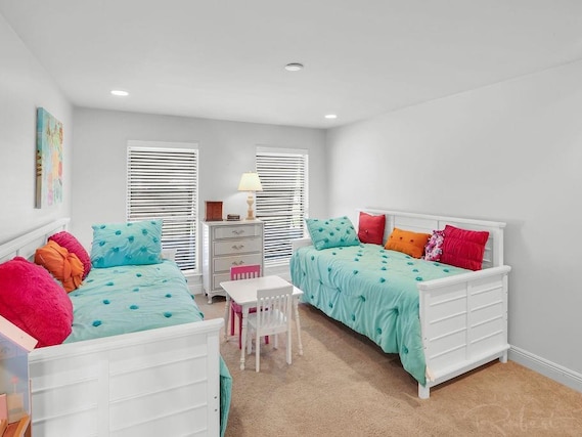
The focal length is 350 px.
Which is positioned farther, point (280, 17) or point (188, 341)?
point (280, 17)

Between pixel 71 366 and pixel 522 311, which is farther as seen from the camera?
pixel 522 311

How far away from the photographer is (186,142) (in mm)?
4653

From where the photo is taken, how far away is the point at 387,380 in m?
2.72

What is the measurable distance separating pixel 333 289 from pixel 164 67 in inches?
101

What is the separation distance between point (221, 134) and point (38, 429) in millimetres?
4086

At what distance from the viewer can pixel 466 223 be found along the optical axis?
3.41 metres

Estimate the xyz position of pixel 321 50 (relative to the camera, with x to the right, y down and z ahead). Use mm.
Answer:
(215, -1177, 2429)

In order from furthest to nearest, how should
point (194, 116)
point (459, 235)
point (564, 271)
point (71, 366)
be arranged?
point (194, 116) > point (459, 235) > point (564, 271) > point (71, 366)

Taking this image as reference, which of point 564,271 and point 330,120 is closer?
point 564,271

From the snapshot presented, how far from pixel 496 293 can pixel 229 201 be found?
137 inches

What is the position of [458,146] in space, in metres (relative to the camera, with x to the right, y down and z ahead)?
(1.70, -0.73, 3.53)

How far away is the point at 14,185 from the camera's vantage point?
2.16 metres

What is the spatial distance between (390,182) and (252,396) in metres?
3.04

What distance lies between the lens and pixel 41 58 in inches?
101

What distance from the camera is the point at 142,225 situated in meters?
3.53

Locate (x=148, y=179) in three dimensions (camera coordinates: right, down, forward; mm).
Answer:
(-1877, -513, 4538)

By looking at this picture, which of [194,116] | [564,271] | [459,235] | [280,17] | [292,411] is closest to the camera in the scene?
[280,17]

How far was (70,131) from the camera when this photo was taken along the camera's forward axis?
389cm

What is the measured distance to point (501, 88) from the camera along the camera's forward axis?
3.11 m

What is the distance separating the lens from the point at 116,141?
14.0ft

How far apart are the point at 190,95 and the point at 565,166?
11.1ft

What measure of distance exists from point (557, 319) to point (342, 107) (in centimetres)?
294
